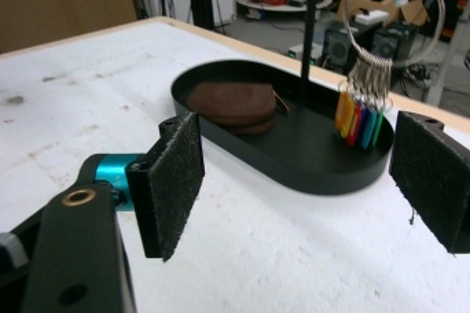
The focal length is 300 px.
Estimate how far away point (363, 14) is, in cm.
168.0
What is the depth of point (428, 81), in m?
1.81
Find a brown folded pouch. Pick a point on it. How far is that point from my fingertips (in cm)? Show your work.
Where the fingertips would meet: pixel (296, 165), depth ≈ 11.2 cm
Brown folded pouch: pixel (232, 106), depth ≈ 35.4 cm
Ahead = object depth - fingertip depth = 35.4 - 11.2 = 24.2 cm
Right of the fingertips ≈ -5.7 cm
Down from the fingertips ≈ -5.6 cm
Distance = √(ahead² + right² + down²) = √(24.2² + (-5.7)² + (-5.6)²) = 25.5 cm
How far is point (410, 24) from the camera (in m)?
1.73
